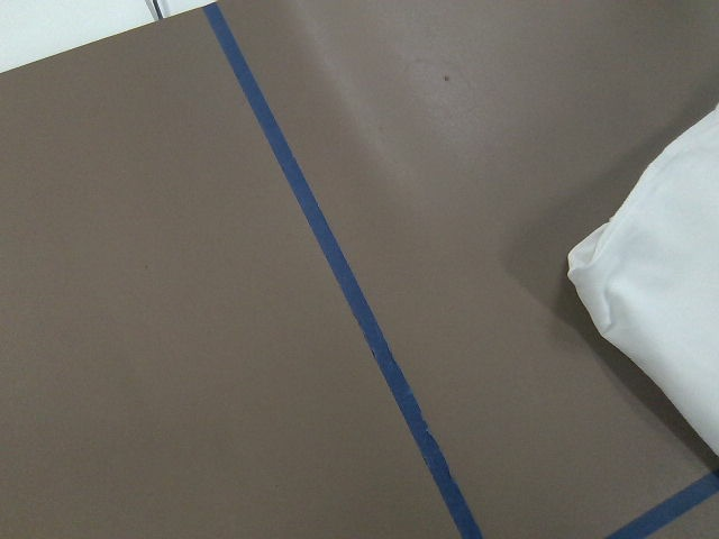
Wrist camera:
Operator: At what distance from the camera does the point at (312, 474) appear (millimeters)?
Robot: 275 mm
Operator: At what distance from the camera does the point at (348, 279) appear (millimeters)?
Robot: 306 mm
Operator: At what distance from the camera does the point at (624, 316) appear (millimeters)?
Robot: 297 mm
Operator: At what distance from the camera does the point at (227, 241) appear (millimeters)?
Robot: 308 mm
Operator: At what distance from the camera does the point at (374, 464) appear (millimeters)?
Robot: 278 mm
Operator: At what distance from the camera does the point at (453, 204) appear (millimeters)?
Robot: 323 mm
